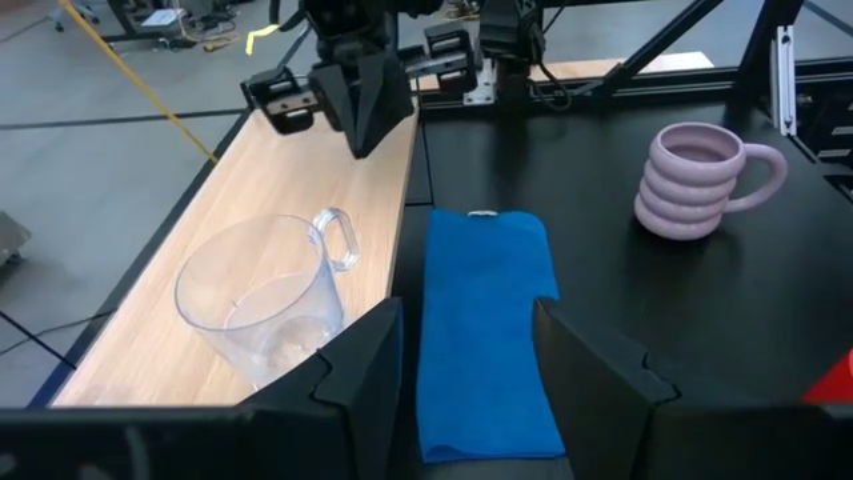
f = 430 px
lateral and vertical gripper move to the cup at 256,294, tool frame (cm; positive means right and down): -10.3, 4.8
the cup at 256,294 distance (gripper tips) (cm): 15.8
